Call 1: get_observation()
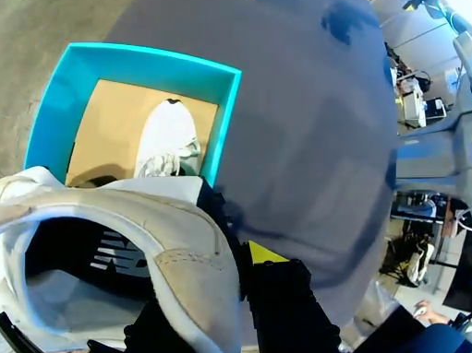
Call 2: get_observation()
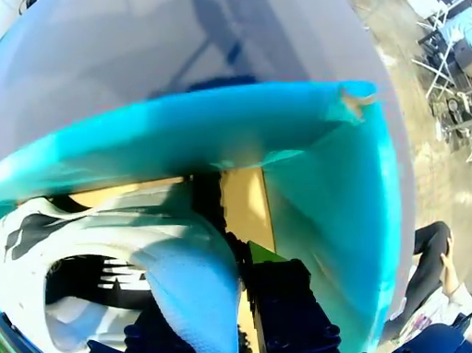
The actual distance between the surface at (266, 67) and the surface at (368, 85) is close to 0.17m.
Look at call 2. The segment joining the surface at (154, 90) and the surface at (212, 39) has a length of 0.09m.
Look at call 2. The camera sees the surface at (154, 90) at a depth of 0.17m.
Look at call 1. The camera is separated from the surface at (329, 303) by 0.46m.
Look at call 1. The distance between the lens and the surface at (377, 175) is 0.50m.
